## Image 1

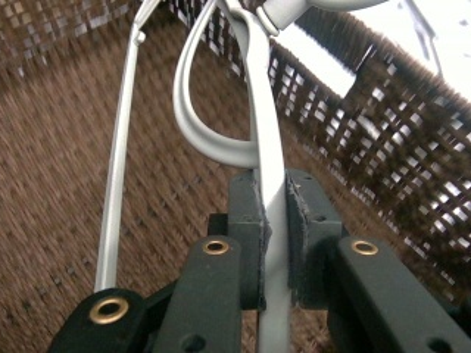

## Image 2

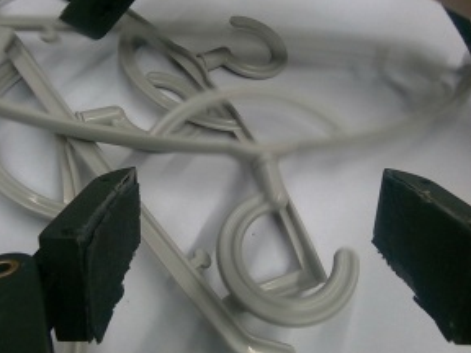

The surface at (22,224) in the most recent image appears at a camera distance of eighteen centimetres.
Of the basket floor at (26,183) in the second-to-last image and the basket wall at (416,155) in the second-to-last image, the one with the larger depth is the basket floor.
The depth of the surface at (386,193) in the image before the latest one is twenty-two centimetres.
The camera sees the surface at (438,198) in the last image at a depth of eight centimetres.
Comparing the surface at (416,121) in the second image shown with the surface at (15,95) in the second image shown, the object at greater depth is the surface at (416,121) in the second image shown.
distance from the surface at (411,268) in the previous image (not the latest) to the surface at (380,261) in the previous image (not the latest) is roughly nineteen centimetres
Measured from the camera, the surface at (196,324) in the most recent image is seventeen centimetres away.
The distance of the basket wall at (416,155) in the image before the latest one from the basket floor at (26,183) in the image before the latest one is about twenty-six centimetres.
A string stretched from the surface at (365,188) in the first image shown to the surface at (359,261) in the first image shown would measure nineteen centimetres.
